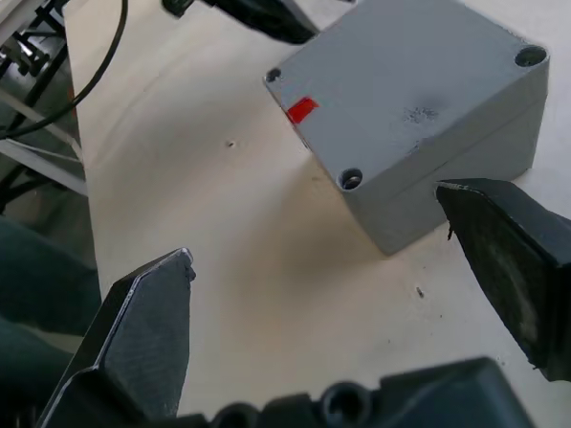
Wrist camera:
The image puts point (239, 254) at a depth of 199 millimetres.
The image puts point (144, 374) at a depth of 73 millimetres.
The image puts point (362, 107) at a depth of 136 millimetres.
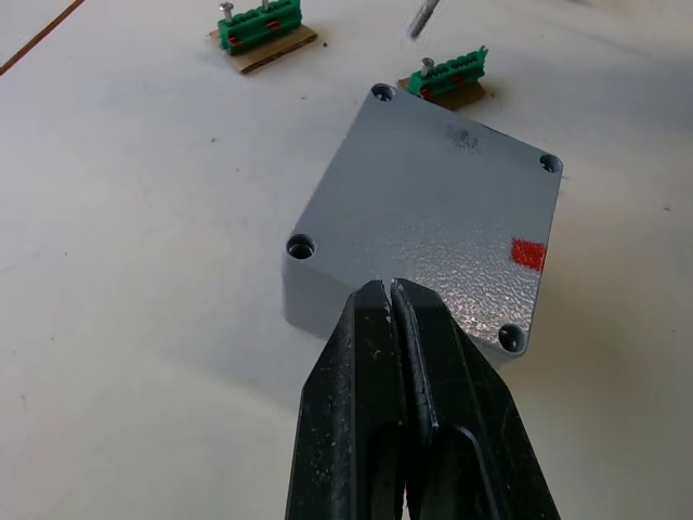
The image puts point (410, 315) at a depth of 75 millimetres.
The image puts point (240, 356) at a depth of 154 millimetres.
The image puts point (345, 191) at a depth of 129 millimetres.
